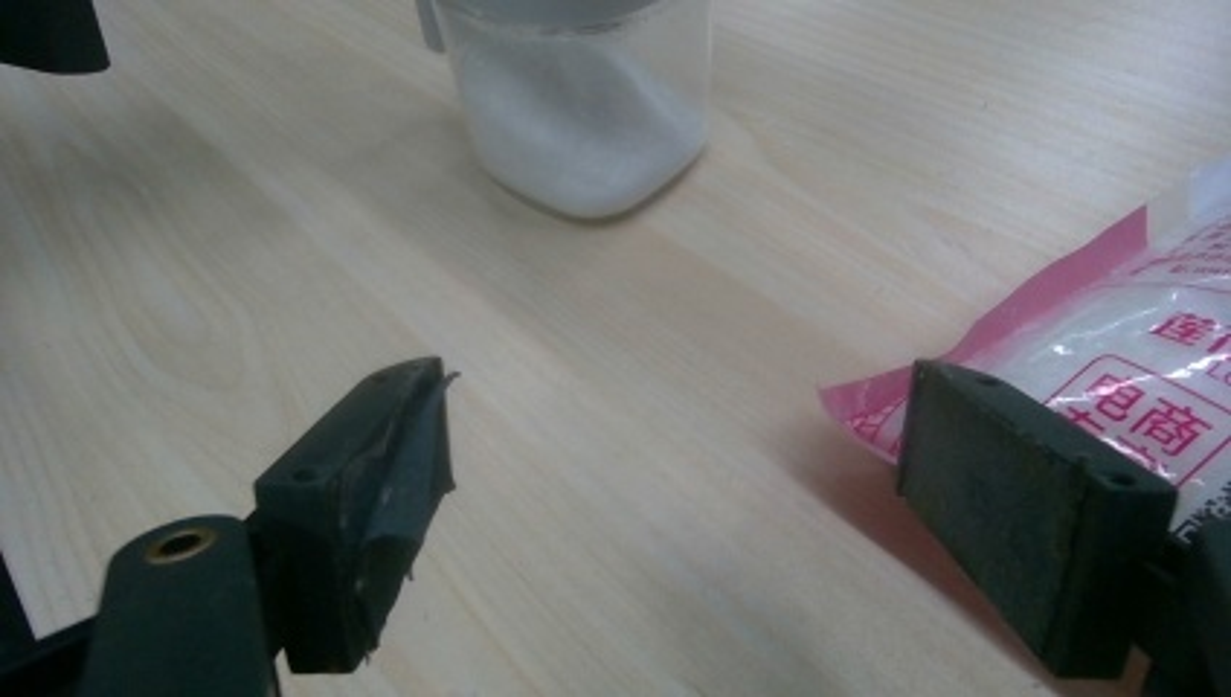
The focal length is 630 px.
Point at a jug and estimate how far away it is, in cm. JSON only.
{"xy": [582, 100], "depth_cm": 18.2}
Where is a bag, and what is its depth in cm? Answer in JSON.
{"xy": [1127, 355], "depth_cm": 11.9}
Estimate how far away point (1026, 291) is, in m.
0.149
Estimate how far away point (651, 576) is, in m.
0.143
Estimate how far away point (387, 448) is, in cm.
7.5
